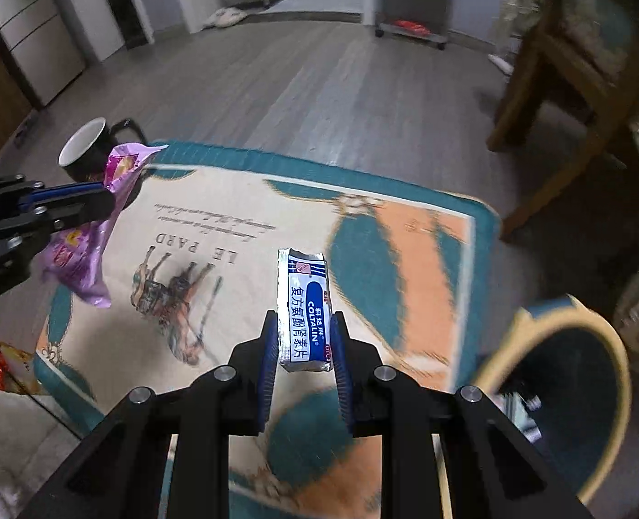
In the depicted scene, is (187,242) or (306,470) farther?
(187,242)

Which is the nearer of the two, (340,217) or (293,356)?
(293,356)

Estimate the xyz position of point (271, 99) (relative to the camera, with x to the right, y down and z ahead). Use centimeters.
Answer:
(-14.7, -50.0, 77.0)

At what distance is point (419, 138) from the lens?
0.67 meters

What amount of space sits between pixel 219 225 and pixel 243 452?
235mm

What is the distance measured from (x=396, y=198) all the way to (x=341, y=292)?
4.79 inches

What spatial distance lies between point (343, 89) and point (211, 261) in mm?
763

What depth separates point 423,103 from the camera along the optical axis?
73.8 centimetres

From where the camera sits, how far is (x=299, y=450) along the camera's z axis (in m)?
0.20

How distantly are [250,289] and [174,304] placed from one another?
3.35 inches

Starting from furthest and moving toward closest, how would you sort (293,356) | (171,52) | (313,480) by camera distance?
(171,52) > (313,480) > (293,356)

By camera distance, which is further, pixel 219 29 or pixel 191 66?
pixel 219 29

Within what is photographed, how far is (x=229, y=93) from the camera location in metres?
0.81

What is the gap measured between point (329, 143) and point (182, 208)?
465 mm

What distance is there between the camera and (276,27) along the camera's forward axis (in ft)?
3.67

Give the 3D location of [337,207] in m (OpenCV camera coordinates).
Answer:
(0.020, -0.055, 0.298)

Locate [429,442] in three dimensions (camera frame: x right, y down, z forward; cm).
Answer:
(2.6, 4.3, 5.2)

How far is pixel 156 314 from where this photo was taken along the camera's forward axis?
10.12 inches

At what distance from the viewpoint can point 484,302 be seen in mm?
242

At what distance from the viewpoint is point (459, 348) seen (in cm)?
22.6

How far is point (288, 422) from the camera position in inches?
8.29

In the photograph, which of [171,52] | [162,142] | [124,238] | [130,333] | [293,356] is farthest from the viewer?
[171,52]

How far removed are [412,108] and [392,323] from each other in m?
0.74
